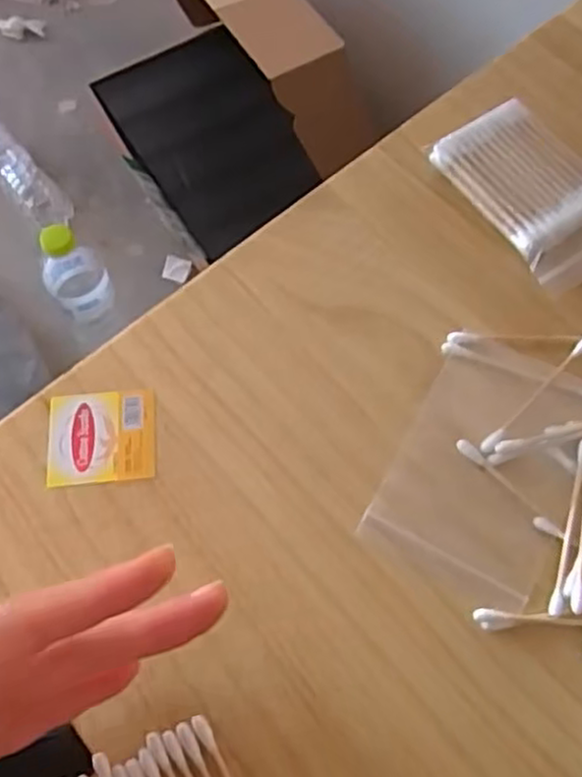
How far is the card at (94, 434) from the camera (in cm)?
29.2
